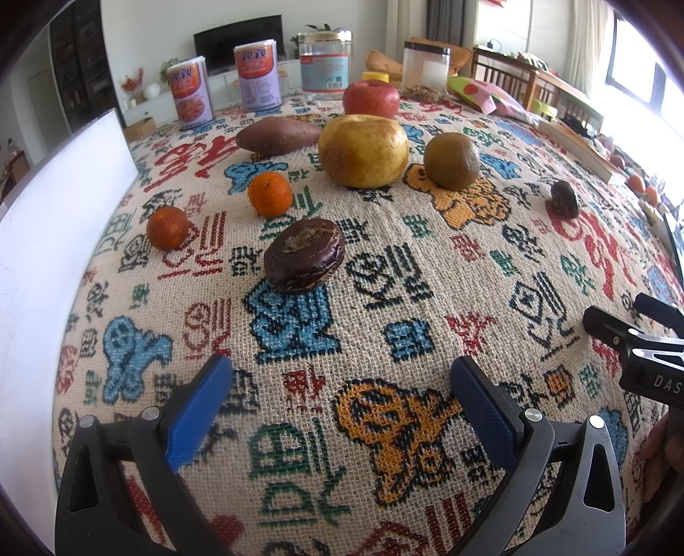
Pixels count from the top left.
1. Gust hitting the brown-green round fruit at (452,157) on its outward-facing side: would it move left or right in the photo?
left
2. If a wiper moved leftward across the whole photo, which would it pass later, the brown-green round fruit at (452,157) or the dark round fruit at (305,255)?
the dark round fruit
